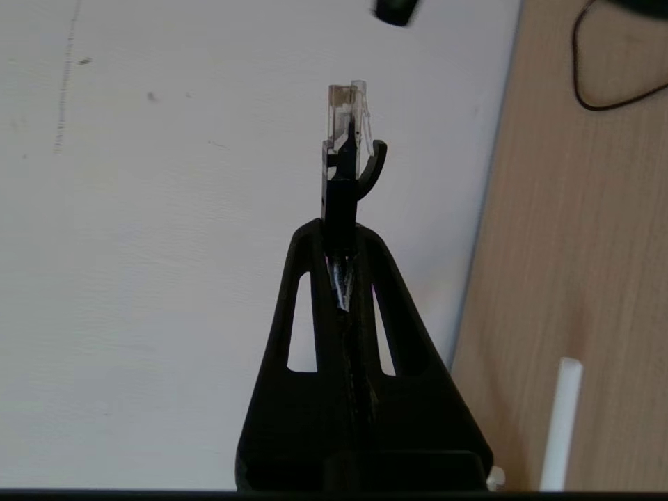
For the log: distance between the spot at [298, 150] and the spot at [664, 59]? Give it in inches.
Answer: Around 11.8 in, point to point.
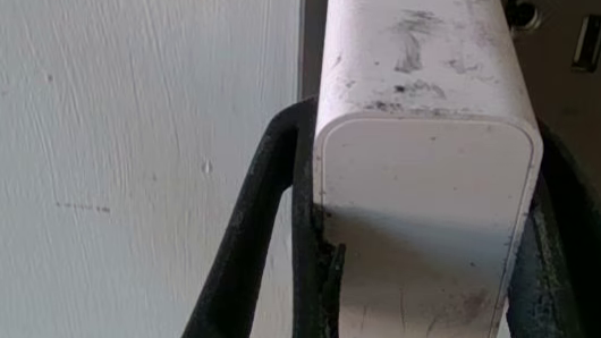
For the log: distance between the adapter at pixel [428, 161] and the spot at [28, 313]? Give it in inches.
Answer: Around 5.5 in, point to point.
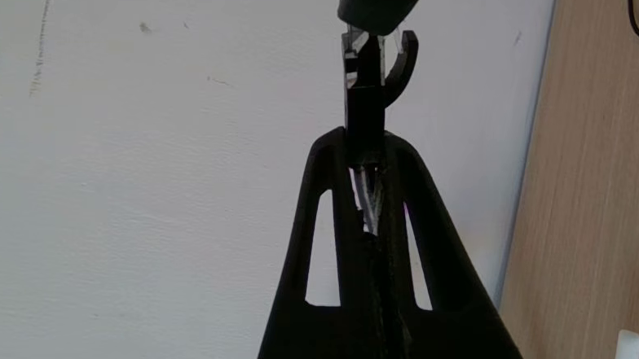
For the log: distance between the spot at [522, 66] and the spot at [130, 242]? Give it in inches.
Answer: Around 14.1 in, point to point.
